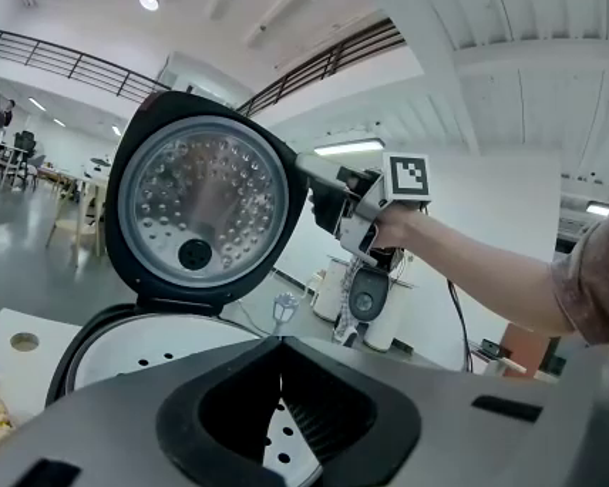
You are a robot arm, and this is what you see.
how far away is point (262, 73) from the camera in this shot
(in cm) 578.7cm
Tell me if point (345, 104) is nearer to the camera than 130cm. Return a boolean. false
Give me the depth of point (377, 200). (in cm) 26.3cm
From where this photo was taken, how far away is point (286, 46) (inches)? 198.9in
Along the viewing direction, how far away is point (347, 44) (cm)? 247.1cm
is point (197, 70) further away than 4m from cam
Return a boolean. true
